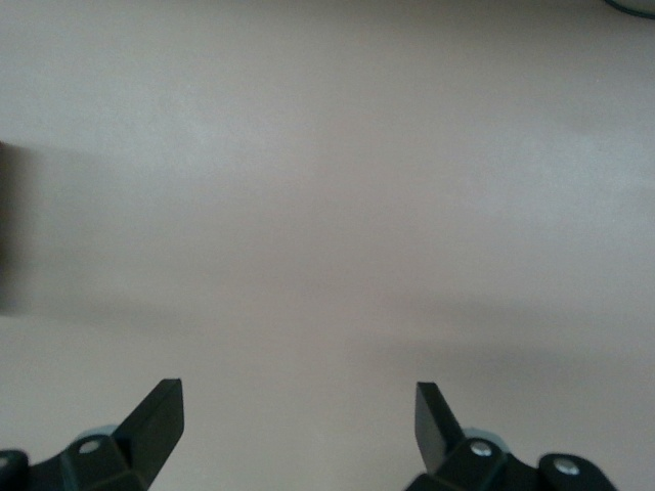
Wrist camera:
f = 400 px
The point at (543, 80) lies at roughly 53.0 cm from the camera.
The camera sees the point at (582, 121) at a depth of 53.5 cm.
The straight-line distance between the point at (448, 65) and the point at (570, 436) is 56.8 cm.
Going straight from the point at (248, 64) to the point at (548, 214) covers 46.4 cm.
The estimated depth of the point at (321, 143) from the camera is 54.8 cm.
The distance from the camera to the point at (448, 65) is 53.1 cm.
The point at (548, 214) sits 55.1 cm from the camera.
